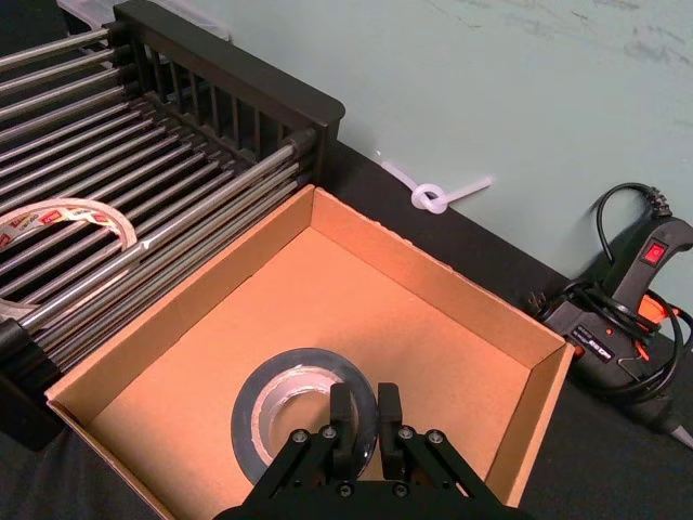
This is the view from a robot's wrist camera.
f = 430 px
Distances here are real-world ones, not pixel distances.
**Distance, point (72, 260) to point (560, 410)? Roughly is fine.**
13 in

**Please determine whether point (138, 360) is closer to the camera than point (302, 64). (yes/no)**
Yes

**Which object has the greater depth, point (209, 202) or point (455, 200)?**
Point (455, 200)

**Please report the distance between the lens and point (72, 260). Roughly is fine.**
11 in

**What's the length of the vector from point (209, 202) to point (138, 360)? Roughly is fine.**
4 in

